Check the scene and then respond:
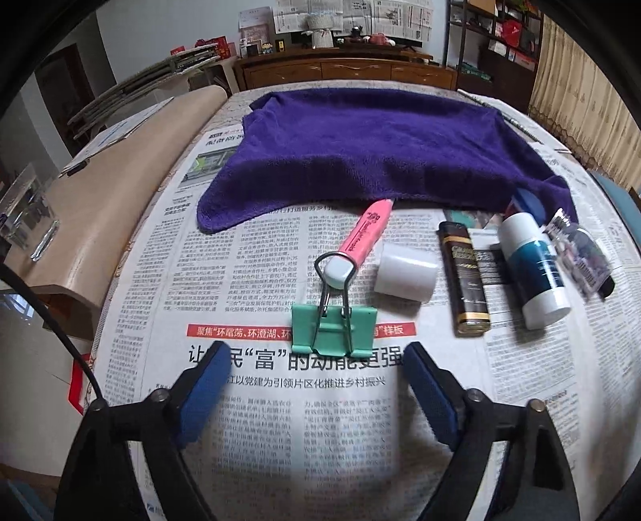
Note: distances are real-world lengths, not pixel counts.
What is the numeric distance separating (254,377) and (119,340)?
113 millimetres

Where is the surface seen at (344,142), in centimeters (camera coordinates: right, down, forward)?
(2.8, -14.2, 22.8)

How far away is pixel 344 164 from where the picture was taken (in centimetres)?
15.4

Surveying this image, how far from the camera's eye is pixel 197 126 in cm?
30.5

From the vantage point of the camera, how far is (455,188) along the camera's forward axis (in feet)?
0.520

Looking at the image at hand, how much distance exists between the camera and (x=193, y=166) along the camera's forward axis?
0.243 metres

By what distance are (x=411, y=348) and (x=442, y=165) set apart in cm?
13.3

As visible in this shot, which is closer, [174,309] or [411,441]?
[411,441]

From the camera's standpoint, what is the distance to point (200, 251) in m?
0.169

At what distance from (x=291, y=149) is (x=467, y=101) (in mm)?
462

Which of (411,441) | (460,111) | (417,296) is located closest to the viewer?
(411,441)

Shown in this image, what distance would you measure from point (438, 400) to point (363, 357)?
0.054 meters

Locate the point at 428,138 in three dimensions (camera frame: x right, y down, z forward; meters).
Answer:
(0.129, -0.162, 0.230)

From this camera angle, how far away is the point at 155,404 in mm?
61

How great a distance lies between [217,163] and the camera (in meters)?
0.237

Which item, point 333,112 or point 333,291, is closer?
point 333,291

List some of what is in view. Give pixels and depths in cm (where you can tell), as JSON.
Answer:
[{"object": "mint-green binder clip", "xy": [333, 329], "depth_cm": 11.8}, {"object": "dark rectangular lighter", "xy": [467, 279], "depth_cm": 13.0}, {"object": "plush purple towel", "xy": [373, 148]}, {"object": "teal label", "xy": [535, 269]}, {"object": "pink highlighter", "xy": [362, 241], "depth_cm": 14.6}, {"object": "short white cylinder", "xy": [405, 273], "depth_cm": 12.2}]

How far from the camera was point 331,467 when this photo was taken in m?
0.093
